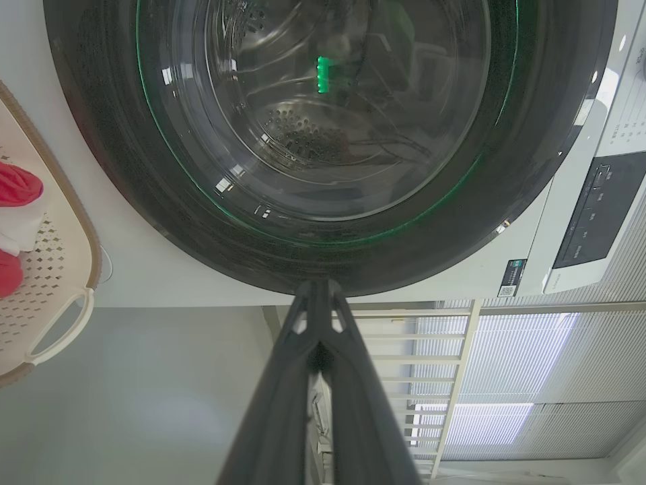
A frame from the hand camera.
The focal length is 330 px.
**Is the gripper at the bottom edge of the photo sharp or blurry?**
The gripper looks blurry, especially towards the bottom edge.

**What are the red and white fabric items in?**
They are in a basket with small holes in its side.

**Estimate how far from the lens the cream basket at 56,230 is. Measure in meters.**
0.430 m

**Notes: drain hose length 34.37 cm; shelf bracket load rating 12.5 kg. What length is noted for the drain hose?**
34.37 cm

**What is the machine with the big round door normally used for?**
It is normally used for washing laundry.

